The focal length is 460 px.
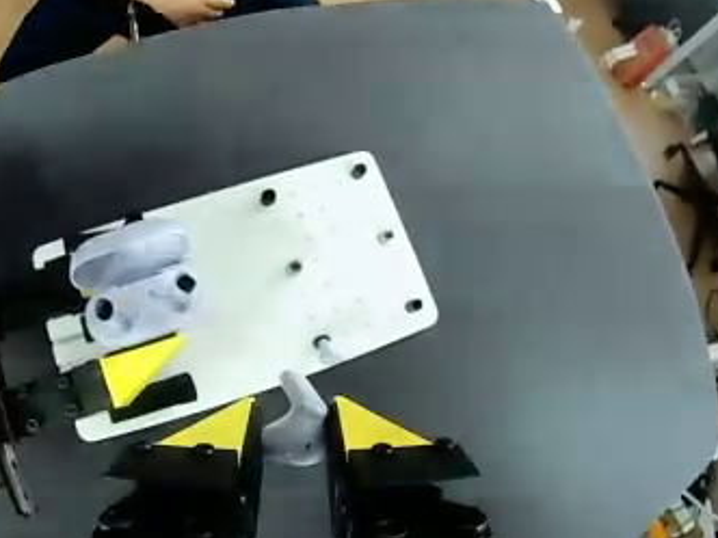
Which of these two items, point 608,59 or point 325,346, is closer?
point 325,346

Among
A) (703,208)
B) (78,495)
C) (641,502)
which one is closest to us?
(78,495)

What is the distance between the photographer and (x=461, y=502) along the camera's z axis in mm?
81

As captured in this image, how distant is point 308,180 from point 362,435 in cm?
29.5

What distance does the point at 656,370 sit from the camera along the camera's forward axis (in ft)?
1.424

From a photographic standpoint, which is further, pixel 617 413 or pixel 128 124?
pixel 617 413

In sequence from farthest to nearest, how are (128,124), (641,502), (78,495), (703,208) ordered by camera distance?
(703,208) → (641,502) → (128,124) → (78,495)

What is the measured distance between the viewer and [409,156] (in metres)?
0.407

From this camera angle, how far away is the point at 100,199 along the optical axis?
0.328m

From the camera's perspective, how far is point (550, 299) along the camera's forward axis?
0.413m

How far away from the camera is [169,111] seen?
1.182 feet

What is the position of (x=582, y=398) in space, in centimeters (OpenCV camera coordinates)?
(22.1, 12.8, 39.9)

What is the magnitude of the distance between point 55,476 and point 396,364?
0.289 metres

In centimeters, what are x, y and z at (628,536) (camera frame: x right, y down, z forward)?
(31.0, 30.3, 38.3)

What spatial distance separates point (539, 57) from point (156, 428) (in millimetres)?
568

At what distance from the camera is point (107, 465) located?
286mm

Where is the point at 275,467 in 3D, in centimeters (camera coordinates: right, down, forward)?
(-6.0, 15.2, 32.0)

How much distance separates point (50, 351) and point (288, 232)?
21.5cm

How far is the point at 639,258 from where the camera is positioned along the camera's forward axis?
460mm

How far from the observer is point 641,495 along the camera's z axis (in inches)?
15.64

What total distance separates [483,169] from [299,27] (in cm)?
23.3

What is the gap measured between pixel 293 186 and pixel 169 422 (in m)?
0.210

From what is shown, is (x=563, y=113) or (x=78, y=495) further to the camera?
(x=563, y=113)
